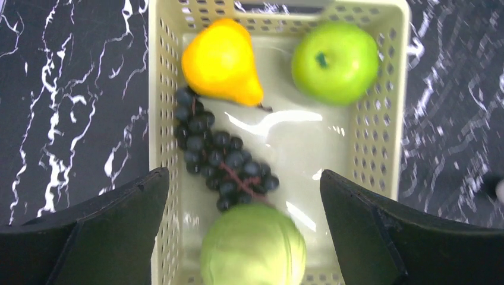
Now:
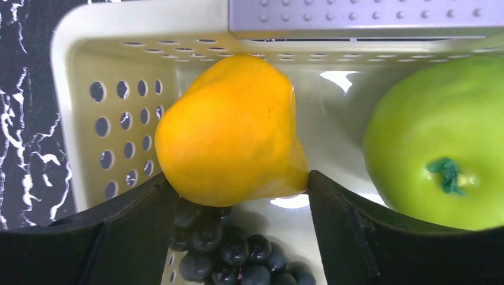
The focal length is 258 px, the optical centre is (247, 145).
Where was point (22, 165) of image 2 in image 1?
[52, 106]
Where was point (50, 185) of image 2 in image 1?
[75, 121]
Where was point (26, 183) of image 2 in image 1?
[53, 121]
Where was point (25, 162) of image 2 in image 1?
[56, 103]
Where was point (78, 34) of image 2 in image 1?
out of view
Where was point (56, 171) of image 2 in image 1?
[82, 109]
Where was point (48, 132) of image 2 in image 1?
[81, 79]
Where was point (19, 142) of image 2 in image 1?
[53, 88]
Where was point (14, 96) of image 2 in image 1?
[57, 53]
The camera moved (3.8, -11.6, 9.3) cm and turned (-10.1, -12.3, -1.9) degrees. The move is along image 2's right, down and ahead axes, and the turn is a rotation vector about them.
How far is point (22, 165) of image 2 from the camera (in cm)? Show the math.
Same point in image 1: (52, 106)
Lens distortion: small
Corrected for the turn = (52, 106) rotated by (10.1, 12.3, 1.9) degrees = (124, 60)
Shift in y = 60 - 165 = -105 px
Pixels from centre = 60 - 145 = -85 px
Depth = (focal length * move down - pixels from centre * move ahead) / shift = (258 * (-11.6) - (-85) * 9.3) / (-105) = (-2992.8 - (-790.5)) / (-105) = -2202.3 / (-105) = 21.0 cm
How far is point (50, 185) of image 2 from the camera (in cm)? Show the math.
Same point in image 1: (75, 121)
Lens distortion: small
Corrected for the turn = (75, 121) rotated by (10.1, 12.3, 1.9) degrees = (144, 74)
Shift in y = 74 - 185 = -111 px
Pixels from centre = 74 - 145 = -71 px
Depth = (focal length * move down - pixels from centre * move ahead) / shift = (258 * (-11.6) - (-71) * 9.3) / (-111) = (-2992.8 - (-660.3)) / (-111) = -2332.5 / (-111) = 21.0 cm
